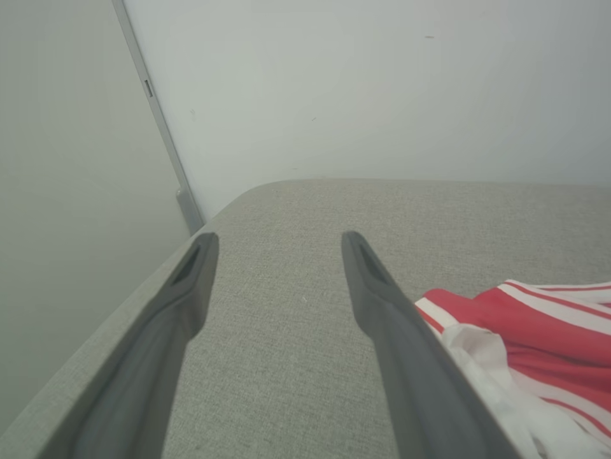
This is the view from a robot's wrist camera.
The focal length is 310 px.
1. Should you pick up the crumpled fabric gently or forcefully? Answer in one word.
Gently
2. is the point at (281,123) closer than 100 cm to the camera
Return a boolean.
true
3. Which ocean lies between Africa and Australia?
The Indian Ocean
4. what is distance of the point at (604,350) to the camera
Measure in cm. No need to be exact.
17 cm
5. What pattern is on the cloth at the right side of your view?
Red and white stripes
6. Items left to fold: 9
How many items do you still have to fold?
There are 9 items left to fold.
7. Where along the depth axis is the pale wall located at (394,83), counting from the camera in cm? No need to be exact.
55 cm
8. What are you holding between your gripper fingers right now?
Nothing
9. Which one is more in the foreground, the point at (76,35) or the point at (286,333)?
the point at (286,333)
